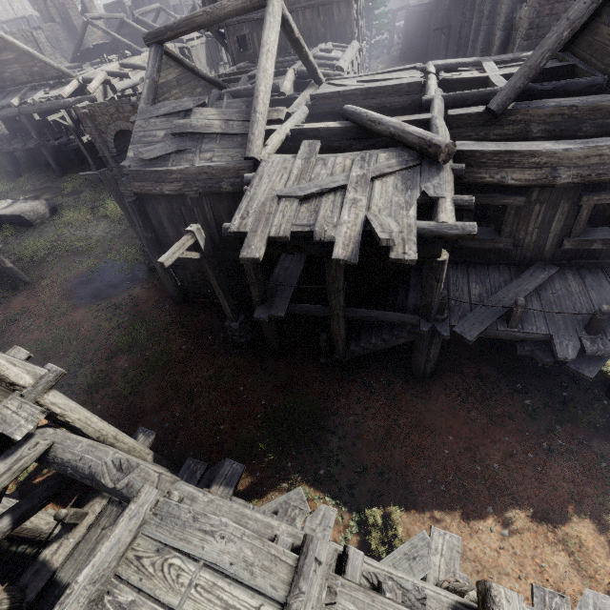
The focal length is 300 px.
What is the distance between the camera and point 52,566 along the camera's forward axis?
5535 millimetres

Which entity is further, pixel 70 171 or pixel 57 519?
pixel 70 171

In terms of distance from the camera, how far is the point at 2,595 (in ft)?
15.9

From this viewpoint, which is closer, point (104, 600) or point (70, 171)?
point (104, 600)

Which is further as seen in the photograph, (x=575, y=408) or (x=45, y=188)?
(x=45, y=188)

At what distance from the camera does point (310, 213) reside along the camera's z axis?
6664 mm

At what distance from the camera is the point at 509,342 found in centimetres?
974

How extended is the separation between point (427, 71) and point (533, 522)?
14.5 meters

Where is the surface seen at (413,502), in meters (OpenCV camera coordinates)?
(2.55, 4.66, 7.18)

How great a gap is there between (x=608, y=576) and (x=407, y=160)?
30.1 ft

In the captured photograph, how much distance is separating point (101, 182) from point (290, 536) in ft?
46.9

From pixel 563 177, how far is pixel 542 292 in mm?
2652

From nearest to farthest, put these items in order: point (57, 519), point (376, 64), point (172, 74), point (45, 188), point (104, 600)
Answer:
point (104, 600) → point (57, 519) → point (172, 74) → point (45, 188) → point (376, 64)

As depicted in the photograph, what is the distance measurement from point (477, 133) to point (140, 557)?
37.4ft

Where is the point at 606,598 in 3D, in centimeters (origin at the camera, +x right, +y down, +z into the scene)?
(464, 451, 469)

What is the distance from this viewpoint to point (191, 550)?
11.4 feet

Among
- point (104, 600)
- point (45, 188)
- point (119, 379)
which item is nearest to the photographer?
point (104, 600)

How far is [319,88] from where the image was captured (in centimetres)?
1335

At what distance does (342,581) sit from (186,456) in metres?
6.81

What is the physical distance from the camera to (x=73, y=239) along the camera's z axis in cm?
1769

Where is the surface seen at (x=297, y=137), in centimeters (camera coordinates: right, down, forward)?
(-23, -540, 984)

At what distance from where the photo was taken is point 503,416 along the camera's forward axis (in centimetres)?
816

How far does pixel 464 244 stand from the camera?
27.2ft
